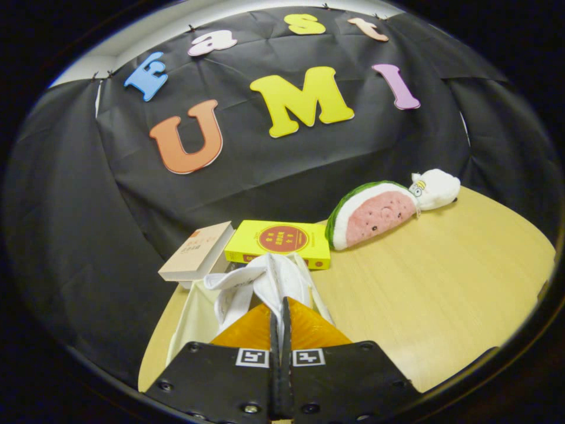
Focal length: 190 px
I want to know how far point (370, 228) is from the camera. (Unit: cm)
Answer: 44.3
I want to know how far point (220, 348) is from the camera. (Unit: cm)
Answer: 6.0
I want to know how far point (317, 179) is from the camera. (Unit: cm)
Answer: 74.5
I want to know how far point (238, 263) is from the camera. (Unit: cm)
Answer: 47.0
